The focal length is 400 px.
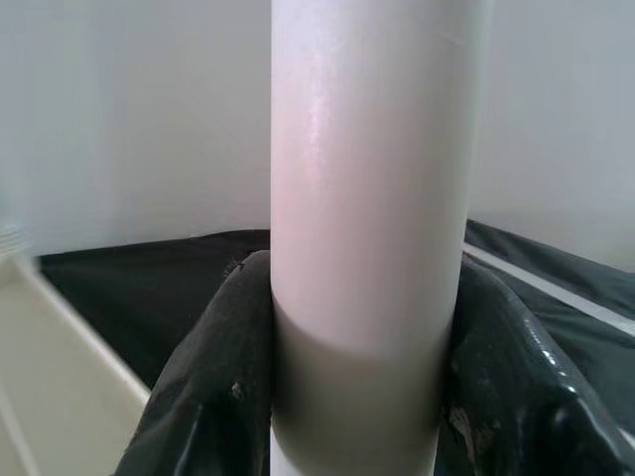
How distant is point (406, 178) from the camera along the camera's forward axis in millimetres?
60

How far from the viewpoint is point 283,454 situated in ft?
0.255

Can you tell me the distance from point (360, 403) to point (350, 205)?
1.29 inches

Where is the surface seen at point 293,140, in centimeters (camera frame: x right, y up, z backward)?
(-0.4, 1.5, -6.5)

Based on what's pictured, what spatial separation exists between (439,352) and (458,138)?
0.035 m

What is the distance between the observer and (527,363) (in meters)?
0.056

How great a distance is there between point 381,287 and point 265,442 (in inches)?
1.18

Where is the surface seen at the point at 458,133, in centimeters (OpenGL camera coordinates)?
(2.2, 1.5, -6.2)

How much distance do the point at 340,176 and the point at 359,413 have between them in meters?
0.039

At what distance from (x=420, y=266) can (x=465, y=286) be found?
0.55 inches

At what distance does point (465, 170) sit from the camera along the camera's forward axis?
0.065 m

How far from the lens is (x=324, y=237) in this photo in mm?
62

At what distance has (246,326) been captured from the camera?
0.063 m

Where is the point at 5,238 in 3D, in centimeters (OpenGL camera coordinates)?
(-35.4, -0.6, -45.4)

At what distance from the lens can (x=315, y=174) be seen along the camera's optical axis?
62 mm

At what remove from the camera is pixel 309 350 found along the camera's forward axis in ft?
0.219

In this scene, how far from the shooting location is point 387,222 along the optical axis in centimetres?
6.0

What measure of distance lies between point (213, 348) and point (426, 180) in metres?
0.040
